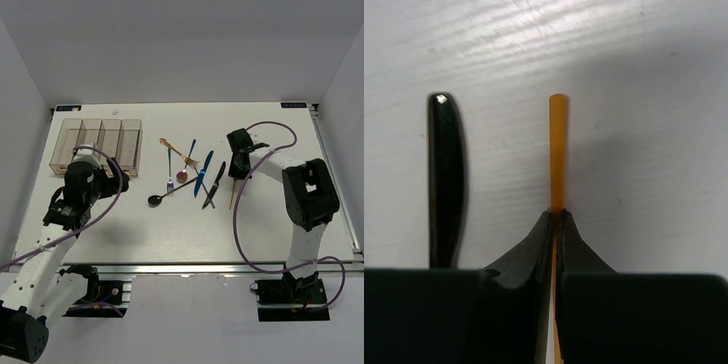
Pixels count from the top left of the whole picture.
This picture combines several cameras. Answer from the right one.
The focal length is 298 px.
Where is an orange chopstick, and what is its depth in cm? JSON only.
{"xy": [556, 145], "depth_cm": 13.5}
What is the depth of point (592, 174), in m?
0.140
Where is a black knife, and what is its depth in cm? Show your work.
Position in the image: (445, 174)
Endpoints: (428, 180), (465, 180)
Size in the image = 465 − 428 = 37 px
Physical size ≈ 1.8 cm
Distance from the camera = focal length × physical size ÷ size in the image = 298 × 1.8 ÷ 37 = 14.5 cm
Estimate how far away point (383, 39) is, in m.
0.121
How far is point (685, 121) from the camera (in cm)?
12.9
